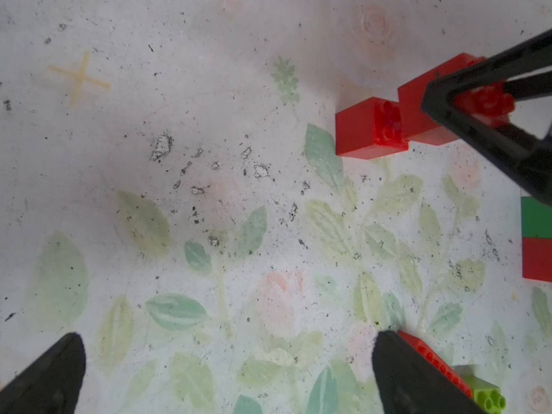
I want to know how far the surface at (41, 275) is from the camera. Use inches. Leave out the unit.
5.7
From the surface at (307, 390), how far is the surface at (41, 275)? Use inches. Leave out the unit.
7.2
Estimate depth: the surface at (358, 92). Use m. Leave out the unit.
0.255
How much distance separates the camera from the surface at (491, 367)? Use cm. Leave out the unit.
31.1
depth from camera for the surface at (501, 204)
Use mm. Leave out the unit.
334
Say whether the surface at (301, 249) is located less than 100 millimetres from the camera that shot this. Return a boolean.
False
